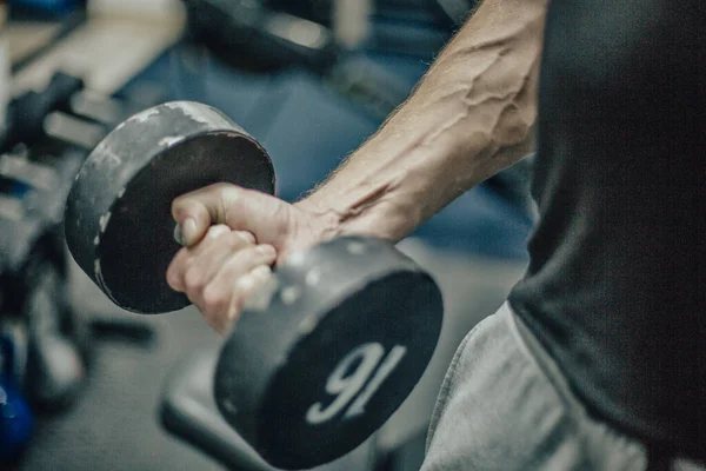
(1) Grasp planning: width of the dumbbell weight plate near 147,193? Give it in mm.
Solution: 155
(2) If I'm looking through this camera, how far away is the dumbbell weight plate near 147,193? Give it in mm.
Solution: 832
